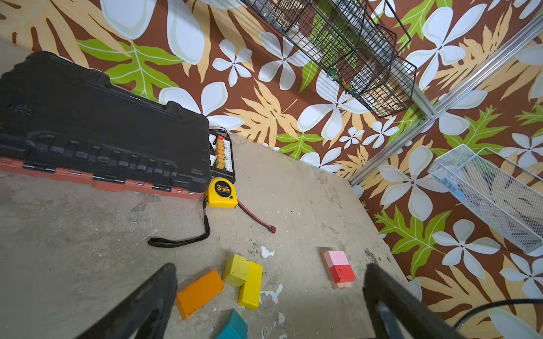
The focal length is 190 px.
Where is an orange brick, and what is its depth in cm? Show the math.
Position in the image: (191, 299)
Edges: (192, 284), (205, 303)
Span in pixels = sqrt((205 - 192)^2 + (303 - 284)^2) = 23 px
Real span ≈ 2.8 cm
Depth = focal length * real span / span in pixels = 190 * 2.8 / 23 = 23.1 cm
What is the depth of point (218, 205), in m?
0.352
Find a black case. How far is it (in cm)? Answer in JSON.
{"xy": [74, 123], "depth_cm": 24.7}
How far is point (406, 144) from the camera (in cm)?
79.0
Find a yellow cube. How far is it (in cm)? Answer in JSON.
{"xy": [249, 291], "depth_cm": 28.4}
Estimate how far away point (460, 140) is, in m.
0.651
